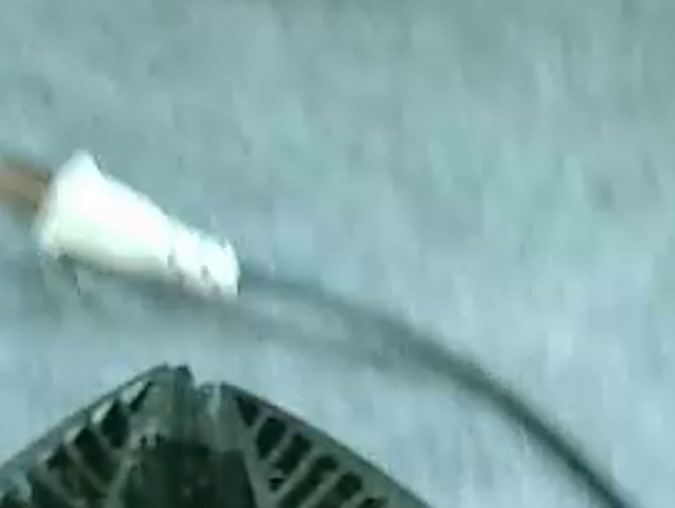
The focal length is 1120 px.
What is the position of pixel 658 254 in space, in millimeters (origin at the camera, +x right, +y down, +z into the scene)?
(74, 0, 263)

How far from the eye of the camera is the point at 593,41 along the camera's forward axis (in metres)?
0.272

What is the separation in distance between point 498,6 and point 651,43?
0.040 metres

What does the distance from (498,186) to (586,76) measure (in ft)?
0.123

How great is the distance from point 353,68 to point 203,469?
157 millimetres

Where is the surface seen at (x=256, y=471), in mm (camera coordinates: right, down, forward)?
(-8, 20, 106)

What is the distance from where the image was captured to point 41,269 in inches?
8.90

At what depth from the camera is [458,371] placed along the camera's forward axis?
9.56 inches

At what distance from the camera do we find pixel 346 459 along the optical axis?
109 millimetres

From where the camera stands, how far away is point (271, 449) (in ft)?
0.373

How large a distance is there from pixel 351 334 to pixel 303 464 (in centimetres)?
13.2

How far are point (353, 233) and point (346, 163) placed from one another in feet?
0.053

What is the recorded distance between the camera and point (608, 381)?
0.826 ft

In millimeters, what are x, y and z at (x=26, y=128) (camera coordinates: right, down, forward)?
(-65, -26, 232)

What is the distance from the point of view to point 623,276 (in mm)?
259

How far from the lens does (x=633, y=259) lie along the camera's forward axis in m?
0.261

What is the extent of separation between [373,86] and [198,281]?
0.202 feet

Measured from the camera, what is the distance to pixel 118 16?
0.797 ft

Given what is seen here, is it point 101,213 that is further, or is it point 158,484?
point 101,213
